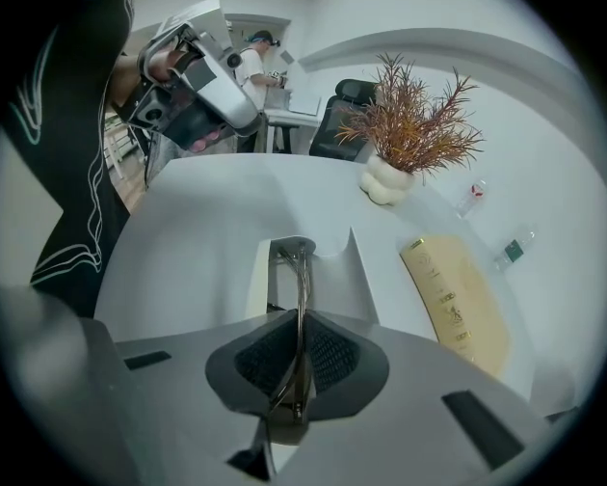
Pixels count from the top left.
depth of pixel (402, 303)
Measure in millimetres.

Roughly 150 mm.

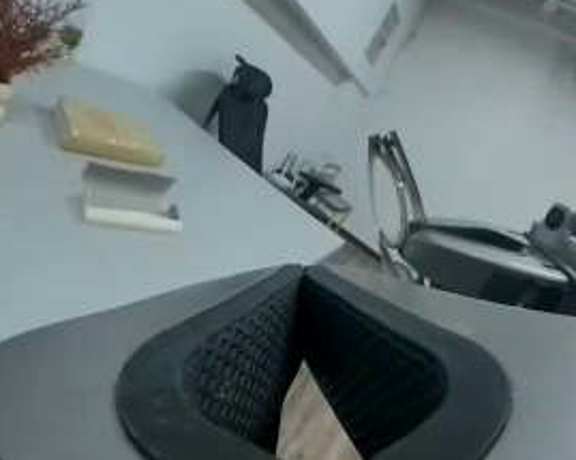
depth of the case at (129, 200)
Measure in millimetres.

Roughly 510 mm.

